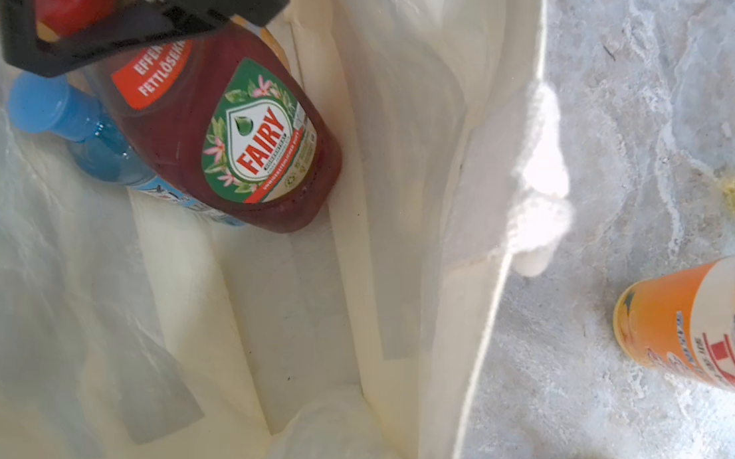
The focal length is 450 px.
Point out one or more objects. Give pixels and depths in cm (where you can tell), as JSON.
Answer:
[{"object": "shopping bag", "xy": [494, 68]}, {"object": "dark-red bottle", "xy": [232, 138], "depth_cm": 23.8}]

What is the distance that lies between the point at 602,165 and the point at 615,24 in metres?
0.10

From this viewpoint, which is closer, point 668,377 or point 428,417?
point 428,417

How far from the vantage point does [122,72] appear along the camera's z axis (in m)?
0.20

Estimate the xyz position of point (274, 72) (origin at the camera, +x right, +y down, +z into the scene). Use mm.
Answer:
(-49, -81, 257)

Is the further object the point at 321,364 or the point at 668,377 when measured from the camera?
the point at 321,364

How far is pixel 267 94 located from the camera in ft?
0.81

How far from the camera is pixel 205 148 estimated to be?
23.3 cm

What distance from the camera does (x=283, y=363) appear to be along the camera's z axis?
1.129 feet

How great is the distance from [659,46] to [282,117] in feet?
0.89

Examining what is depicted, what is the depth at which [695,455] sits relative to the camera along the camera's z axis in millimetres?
258

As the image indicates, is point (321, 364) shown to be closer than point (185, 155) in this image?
No

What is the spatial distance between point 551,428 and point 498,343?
0.206ft

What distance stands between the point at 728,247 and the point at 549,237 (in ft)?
0.91

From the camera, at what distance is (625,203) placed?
29.1cm

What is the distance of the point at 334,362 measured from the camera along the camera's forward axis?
0.34 meters

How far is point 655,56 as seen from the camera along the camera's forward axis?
299mm

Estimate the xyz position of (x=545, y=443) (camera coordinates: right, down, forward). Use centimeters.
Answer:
(12.1, 13.6, 28.7)
